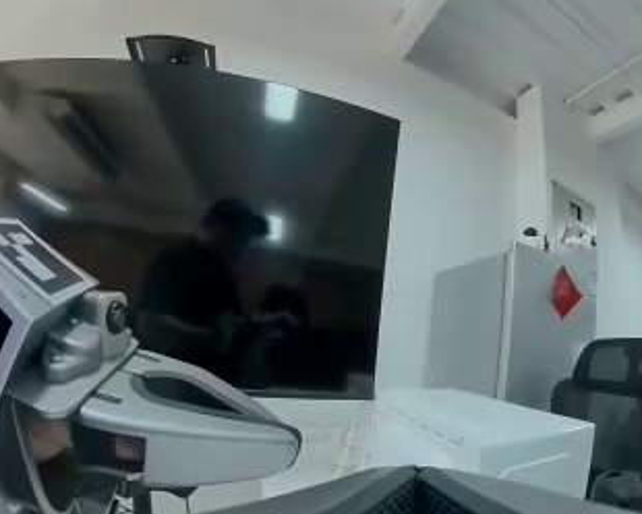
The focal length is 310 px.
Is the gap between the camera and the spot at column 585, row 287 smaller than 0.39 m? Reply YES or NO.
NO

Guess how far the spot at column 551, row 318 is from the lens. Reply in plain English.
The image puts the spot at column 551, row 318 at a depth of 0.87 m.

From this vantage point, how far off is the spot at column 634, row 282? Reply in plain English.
Looking through the camera, the spot at column 634, row 282 is about 1.90 m away.

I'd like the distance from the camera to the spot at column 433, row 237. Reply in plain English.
The spot at column 433, row 237 sits 1.49 m from the camera.

